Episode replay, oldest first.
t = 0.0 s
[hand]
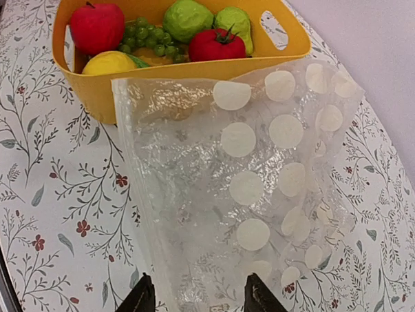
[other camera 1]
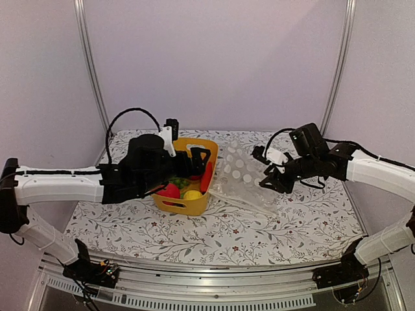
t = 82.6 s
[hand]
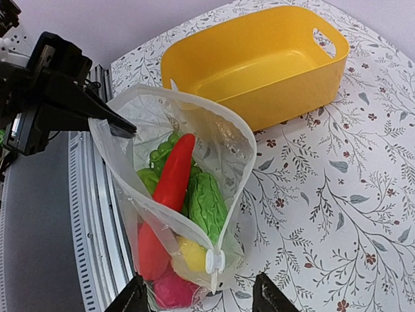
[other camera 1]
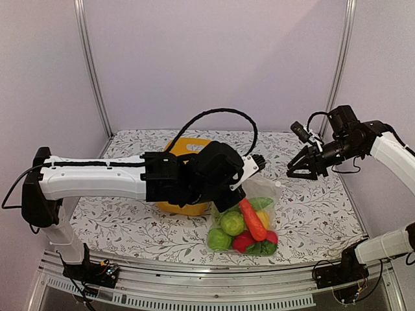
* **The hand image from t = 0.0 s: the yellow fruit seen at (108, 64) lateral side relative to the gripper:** left
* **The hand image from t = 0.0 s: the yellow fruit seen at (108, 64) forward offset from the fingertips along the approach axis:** 19.4cm
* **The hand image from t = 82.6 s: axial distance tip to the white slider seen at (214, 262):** 8.3cm
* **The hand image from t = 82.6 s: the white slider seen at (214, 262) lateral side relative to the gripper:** right
